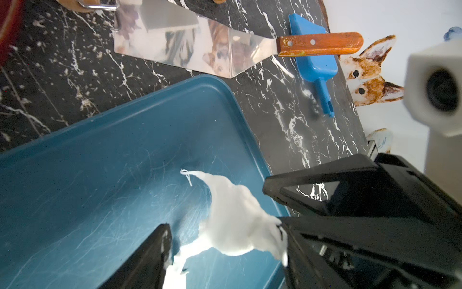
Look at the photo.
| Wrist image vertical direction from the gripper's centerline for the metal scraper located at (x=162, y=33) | up |
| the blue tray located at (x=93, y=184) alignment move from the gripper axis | left: 10.6cm and up: 0.0cm |
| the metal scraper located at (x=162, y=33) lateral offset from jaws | left: 6.9cm |
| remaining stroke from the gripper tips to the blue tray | 3.9cm |
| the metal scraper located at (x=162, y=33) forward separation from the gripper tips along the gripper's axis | 14.4cm |
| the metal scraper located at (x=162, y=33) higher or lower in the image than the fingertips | higher |
